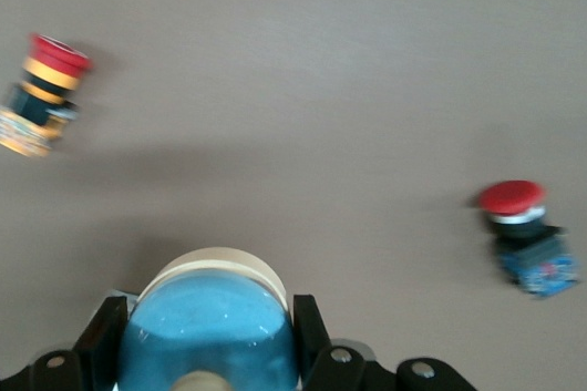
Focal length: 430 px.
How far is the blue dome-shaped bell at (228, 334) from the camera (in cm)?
13.8
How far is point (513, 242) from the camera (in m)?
0.303
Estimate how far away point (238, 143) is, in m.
0.311
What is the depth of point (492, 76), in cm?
30.4
